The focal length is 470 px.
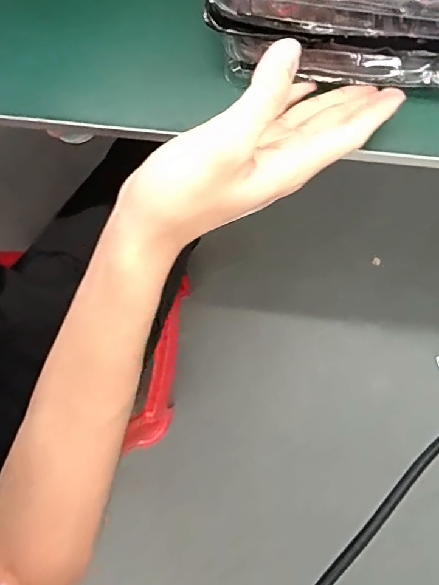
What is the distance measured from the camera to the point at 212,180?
0.23 m

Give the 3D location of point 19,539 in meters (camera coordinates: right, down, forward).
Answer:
(-0.114, 0.132, 0.367)

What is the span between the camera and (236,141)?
8.55 inches

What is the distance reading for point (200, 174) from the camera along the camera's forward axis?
0.742 feet

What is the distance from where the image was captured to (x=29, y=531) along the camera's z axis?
1.194ft

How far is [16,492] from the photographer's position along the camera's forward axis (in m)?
0.38

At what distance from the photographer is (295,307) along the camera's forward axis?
106.0 cm

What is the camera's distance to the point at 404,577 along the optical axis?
108.1 centimetres

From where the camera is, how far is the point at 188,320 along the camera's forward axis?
3.600 ft

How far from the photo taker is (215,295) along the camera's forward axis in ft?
3.59
